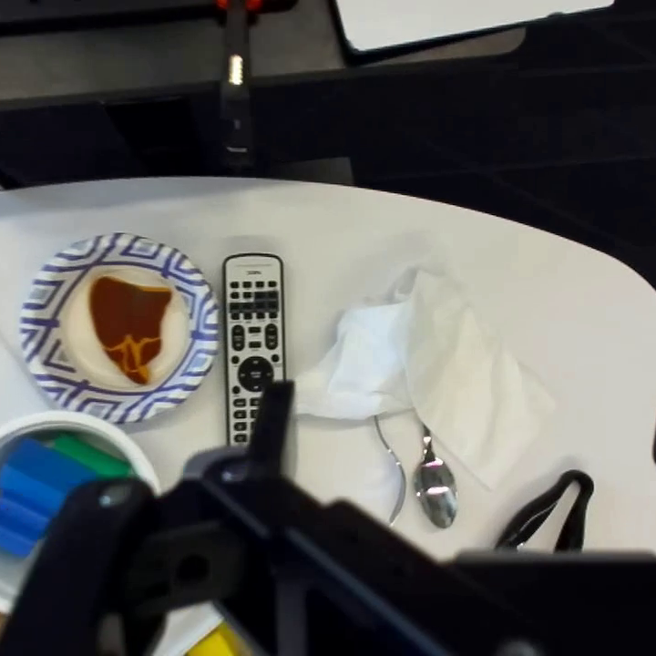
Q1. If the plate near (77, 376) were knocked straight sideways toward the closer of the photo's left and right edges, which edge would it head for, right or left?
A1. Left.

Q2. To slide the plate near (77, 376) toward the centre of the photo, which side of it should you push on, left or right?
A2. Left.

